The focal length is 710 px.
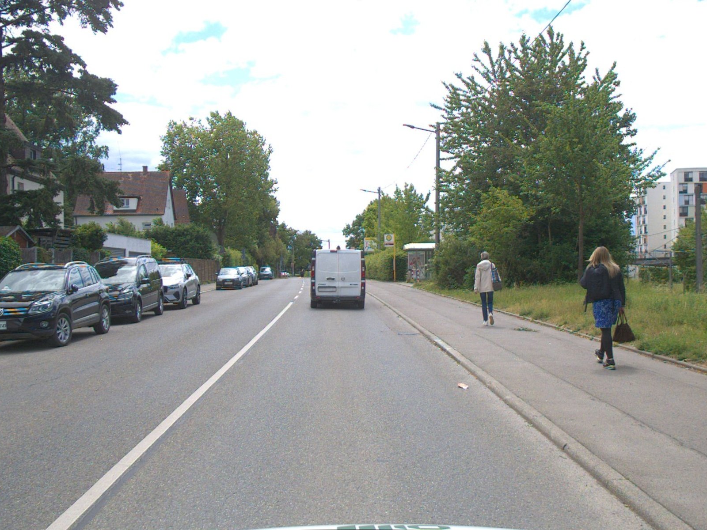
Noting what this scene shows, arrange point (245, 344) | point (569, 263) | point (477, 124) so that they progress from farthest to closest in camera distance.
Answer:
point (477, 124) → point (569, 263) → point (245, 344)

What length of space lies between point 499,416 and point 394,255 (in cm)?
4841

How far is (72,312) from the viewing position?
49.1ft

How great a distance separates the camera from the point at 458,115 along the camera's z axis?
127 ft

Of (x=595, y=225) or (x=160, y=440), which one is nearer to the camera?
(x=160, y=440)

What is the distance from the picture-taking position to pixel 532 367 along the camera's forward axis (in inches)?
402

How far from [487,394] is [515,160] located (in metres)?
24.5

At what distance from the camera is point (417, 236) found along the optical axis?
60858 mm

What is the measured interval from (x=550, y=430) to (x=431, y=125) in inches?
1340

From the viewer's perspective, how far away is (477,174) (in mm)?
35308

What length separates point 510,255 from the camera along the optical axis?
1337 inches

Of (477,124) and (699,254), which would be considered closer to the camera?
(477,124)

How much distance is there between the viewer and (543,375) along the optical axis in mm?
9454

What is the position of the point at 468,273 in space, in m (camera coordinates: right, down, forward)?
(5.76, 0.38, 35.82)

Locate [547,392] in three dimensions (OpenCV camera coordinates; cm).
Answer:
(225, 141, 827)

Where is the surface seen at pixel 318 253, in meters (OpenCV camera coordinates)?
(-1.14, -0.36, 23.20)

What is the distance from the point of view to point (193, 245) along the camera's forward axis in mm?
65392

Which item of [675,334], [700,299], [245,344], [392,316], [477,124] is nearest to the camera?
[675,334]

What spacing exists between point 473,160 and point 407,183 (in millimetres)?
23829

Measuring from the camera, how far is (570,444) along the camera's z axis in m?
5.91

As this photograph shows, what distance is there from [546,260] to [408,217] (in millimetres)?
26792

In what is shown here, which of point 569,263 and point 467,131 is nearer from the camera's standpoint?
point 569,263

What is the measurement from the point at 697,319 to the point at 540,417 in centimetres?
778
